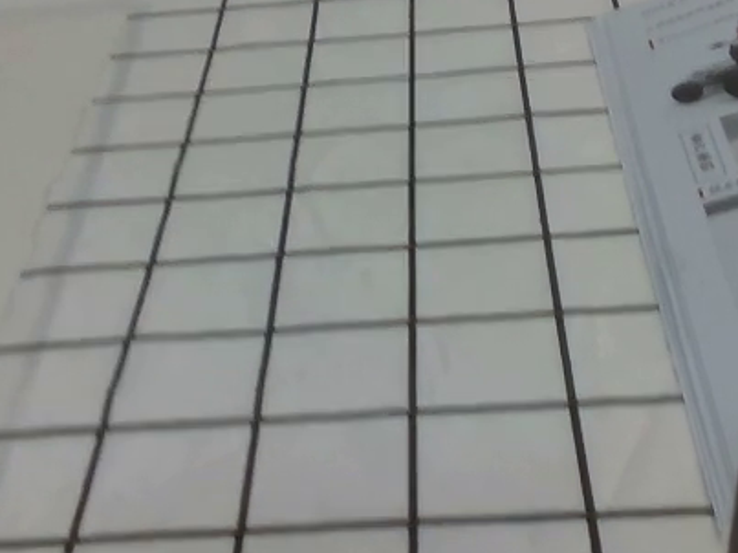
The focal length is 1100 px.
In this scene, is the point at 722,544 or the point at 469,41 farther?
the point at 469,41

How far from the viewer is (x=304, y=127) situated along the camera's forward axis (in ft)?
1.462

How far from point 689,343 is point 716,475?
0.163 ft

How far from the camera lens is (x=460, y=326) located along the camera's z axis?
1.162ft

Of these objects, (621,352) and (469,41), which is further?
(469,41)

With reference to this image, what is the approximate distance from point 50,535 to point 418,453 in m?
0.104

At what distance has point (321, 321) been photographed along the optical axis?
362 millimetres

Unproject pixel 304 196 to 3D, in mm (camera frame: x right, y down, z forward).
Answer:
(-24, -30, 412)

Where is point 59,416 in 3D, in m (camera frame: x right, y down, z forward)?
(-0.094, 0.043, 0.341)

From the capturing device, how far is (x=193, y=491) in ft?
1.035

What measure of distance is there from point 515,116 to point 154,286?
159mm

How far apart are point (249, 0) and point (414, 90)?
4.60 inches

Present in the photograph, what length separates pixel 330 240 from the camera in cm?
39.2

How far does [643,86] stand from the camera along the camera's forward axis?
17.32 inches

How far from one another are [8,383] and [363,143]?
163mm

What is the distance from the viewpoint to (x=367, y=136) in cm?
43.7

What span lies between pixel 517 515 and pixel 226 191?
0.180 metres

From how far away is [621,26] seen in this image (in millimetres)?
476

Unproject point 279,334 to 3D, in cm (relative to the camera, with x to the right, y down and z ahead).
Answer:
(-2.9, 1.9, 35.9)

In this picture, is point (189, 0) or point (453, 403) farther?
point (189, 0)

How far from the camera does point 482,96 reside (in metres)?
0.450
